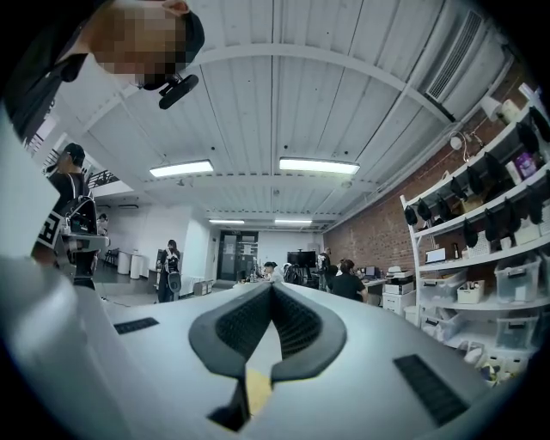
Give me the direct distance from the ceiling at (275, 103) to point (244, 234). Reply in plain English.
Measured in 3D, the distance from the ceiling at (275, 103) to point (244, 234) is 4.74m.
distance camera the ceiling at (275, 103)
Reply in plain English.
Looking through the camera, the ceiling at (275, 103) is about 1.24m away.
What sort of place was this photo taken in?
A large indoor workshop or office
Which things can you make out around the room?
I can see a black gripper, several people, white shelves with clear bins and dark items, ceiling lights, a monitor and a brick wall.
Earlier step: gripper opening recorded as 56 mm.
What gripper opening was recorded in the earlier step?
The recorded gripper opening was 56 mm.
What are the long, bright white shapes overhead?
They are light fixtures on the ceiling.
